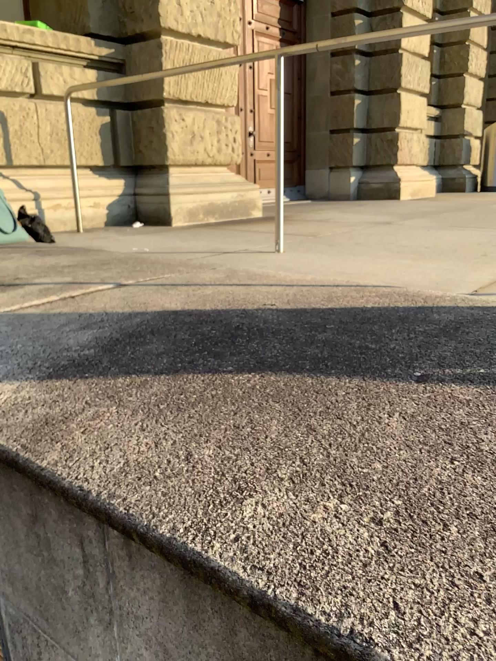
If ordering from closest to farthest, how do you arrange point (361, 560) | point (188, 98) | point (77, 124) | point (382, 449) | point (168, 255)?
point (361, 560) < point (382, 449) < point (168, 255) < point (77, 124) < point (188, 98)

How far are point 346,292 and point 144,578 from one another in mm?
1177

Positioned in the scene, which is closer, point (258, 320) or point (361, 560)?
point (361, 560)

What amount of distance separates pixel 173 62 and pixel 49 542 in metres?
4.29

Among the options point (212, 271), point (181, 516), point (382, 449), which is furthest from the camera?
point (212, 271)

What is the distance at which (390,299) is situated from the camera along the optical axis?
1733 millimetres

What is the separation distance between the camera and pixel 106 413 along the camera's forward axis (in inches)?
36.4

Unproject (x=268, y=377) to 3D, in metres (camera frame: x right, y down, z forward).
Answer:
(0.04, 0.10, 1.04)

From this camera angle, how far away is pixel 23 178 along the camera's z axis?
3.99 m

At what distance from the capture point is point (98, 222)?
4.46m

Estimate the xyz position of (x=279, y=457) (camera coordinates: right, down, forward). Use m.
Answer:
(0.04, 0.19, 0.77)

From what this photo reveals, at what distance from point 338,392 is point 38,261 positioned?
1.93 meters

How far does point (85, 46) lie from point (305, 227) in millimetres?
2280

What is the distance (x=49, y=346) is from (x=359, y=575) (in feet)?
3.08

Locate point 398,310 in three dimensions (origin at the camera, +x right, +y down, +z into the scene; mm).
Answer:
(425, -38, 1559)

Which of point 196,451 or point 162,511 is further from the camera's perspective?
point 196,451

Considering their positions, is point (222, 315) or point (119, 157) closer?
point (222, 315)

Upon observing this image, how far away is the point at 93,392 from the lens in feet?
3.32

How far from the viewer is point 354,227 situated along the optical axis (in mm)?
3691

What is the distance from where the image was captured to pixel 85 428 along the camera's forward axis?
34.4 inches

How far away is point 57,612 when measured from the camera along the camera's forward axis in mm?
1151

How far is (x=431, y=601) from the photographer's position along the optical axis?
0.51m

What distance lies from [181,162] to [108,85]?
83 cm
